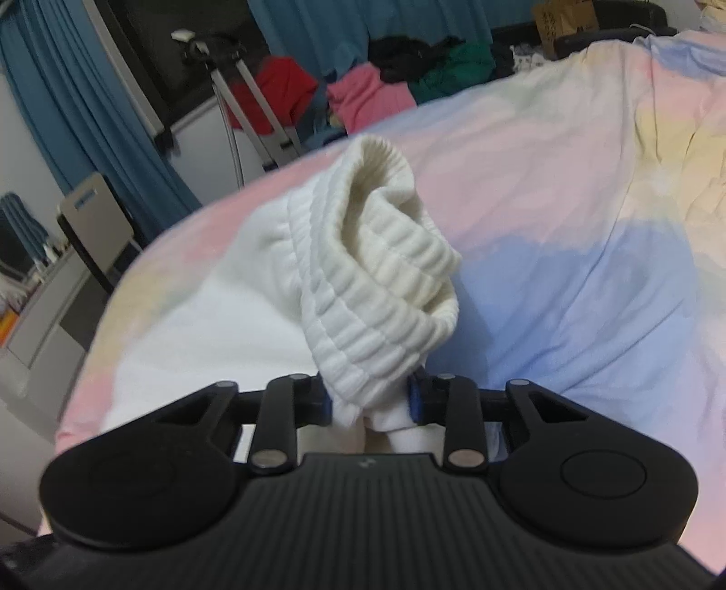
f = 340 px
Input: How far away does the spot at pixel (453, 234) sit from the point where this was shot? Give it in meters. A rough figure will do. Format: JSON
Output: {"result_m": 0.26}
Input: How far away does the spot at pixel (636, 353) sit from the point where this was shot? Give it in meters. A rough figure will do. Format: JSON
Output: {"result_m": 0.15}
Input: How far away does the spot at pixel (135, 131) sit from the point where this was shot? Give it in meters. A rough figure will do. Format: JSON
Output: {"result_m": 1.39}
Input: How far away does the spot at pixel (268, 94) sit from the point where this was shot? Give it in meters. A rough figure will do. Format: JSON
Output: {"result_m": 1.09}
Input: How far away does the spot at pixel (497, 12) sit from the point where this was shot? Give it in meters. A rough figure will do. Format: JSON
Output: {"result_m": 1.17}
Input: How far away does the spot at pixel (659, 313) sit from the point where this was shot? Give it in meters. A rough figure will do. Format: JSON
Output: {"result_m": 0.15}
